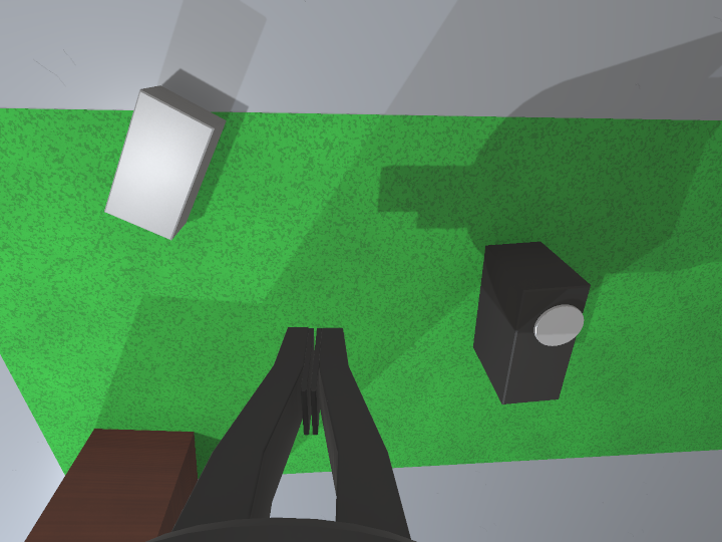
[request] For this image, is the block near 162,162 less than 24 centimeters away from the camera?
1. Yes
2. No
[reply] 1
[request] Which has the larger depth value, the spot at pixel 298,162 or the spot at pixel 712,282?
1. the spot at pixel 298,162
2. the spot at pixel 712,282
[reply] 2
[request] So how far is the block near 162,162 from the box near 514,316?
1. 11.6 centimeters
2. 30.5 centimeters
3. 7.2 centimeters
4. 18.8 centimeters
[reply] 4
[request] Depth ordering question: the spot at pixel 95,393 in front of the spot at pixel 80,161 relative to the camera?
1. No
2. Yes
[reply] 1
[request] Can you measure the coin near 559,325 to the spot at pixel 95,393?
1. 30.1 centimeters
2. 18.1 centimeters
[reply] 1
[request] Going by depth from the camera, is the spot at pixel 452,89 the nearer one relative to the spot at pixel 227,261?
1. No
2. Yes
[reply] 2
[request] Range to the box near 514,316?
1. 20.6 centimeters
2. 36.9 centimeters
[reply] 1
